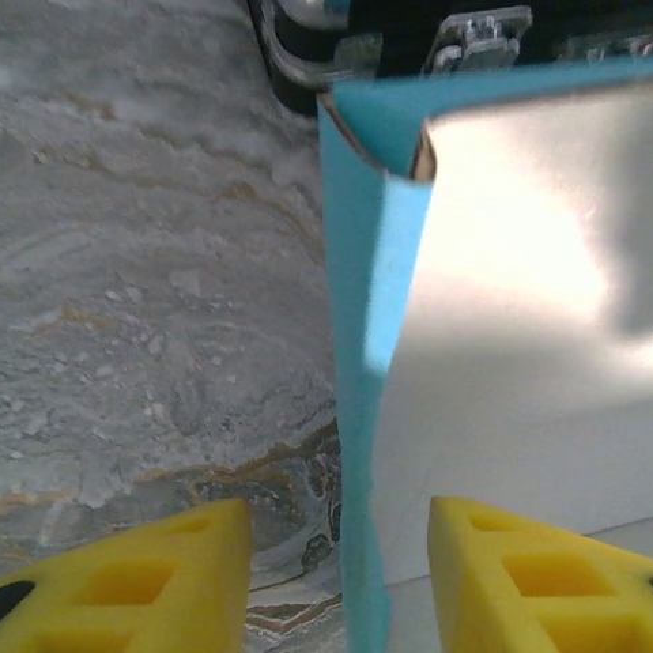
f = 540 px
[request] Compared with the right side of the image, does the left side show less or more of the latch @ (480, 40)?
[reply] less
[request] Which side should I shove the latch from, left or right, so it slides out of the frame across the closer side edge?
[reply] left
